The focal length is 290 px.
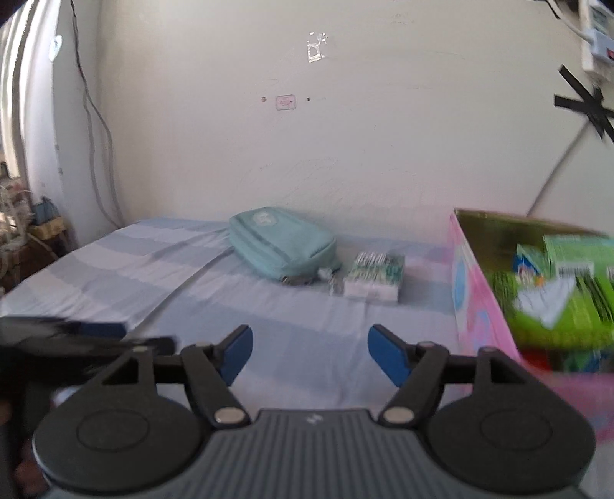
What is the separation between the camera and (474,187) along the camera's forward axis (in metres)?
0.342

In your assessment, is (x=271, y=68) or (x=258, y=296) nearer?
(x=258, y=296)

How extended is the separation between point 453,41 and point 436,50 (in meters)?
0.030

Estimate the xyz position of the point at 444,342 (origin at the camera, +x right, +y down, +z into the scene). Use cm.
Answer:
(10.7, 6.2, 21.2)

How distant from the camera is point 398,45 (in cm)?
28.2

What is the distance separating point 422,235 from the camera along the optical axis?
0.400 m

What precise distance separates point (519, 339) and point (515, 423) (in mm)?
136

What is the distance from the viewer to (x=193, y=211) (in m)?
0.525

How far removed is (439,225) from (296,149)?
0.784ft

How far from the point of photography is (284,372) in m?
0.198

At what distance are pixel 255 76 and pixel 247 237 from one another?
0.838ft

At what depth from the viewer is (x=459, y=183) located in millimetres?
347

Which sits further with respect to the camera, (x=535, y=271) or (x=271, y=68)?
(x=271, y=68)

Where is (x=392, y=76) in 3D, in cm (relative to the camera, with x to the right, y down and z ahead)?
(10.4, -25.4, 30.8)

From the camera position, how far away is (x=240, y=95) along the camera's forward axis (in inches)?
15.16

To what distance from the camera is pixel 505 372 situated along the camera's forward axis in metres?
0.070

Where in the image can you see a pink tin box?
(480,292)

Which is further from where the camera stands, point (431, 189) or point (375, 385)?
point (431, 189)
